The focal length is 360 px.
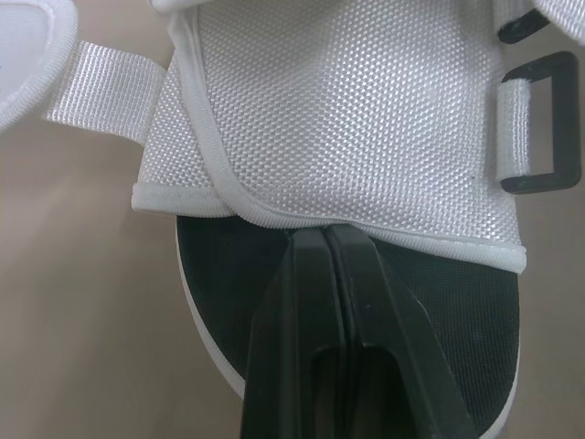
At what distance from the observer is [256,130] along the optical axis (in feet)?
0.313

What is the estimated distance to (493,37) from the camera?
0.342 ft

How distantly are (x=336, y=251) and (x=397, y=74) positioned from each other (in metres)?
0.055

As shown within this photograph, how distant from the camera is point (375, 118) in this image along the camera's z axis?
0.306ft

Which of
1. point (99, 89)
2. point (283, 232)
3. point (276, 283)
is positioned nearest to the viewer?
point (276, 283)

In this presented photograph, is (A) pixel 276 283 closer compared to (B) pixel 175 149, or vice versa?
(A) pixel 276 283

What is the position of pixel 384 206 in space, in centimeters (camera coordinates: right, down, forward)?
(2.2, -0.2, 9.0)

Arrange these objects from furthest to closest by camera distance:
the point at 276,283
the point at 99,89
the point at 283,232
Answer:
the point at 99,89 > the point at 283,232 > the point at 276,283

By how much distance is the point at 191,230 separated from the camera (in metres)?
0.100

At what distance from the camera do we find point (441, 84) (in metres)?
0.099

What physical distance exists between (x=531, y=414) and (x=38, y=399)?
12.8 cm

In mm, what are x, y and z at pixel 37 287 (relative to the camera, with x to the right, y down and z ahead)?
(-80, 22, 110)

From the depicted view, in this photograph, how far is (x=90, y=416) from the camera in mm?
92

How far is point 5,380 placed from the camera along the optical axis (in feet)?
0.321

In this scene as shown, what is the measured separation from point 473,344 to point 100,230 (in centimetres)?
11.7

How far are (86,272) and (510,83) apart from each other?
138 millimetres

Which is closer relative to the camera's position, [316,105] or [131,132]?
[316,105]

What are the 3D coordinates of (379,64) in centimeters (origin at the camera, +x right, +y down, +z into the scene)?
(2.3, -4.0, 9.6)

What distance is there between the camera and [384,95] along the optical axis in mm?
95

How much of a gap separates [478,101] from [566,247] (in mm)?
51

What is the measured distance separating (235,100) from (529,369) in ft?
0.349

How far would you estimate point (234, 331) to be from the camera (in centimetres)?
9.0
